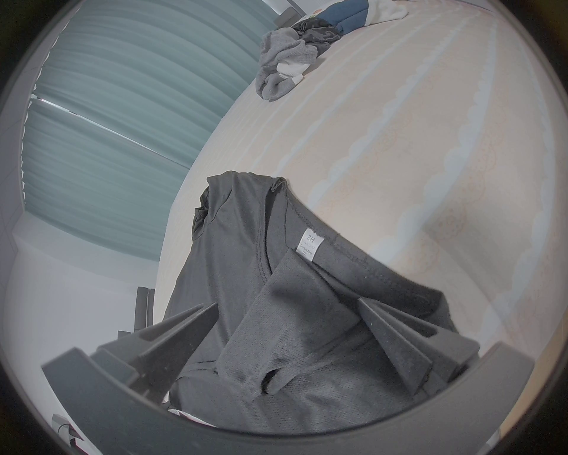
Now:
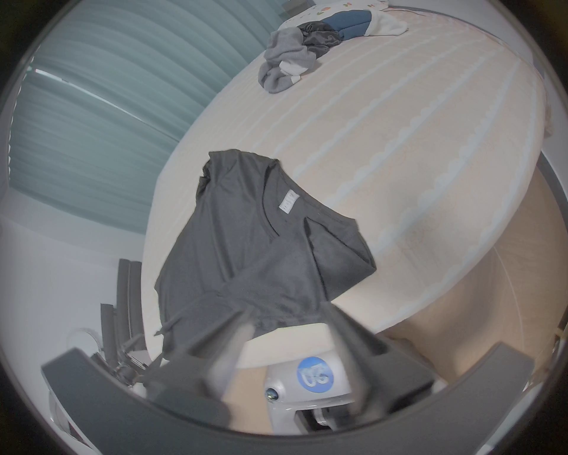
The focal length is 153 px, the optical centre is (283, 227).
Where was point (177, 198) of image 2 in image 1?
[181, 231]
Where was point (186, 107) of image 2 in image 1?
[194, 135]
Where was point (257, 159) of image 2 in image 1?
[255, 181]
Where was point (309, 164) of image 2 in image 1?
[335, 179]
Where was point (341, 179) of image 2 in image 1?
[400, 203]
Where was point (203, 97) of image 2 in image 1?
[209, 123]
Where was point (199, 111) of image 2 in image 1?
[207, 138]
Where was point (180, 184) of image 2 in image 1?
[185, 215]
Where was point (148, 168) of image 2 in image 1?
[162, 198]
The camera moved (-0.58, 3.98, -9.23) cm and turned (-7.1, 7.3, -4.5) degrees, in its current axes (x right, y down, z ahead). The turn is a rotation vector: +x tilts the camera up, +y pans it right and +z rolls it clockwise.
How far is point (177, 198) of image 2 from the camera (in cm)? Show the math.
Match in image 1: (181, 231)
Lens distortion: too large to triangulate
Depth by eye ≈ 54.9 cm
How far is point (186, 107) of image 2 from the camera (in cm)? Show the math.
Match in image 1: (194, 135)
Lens distortion: too large to triangulate
Depth by eye ≈ 103.9 cm
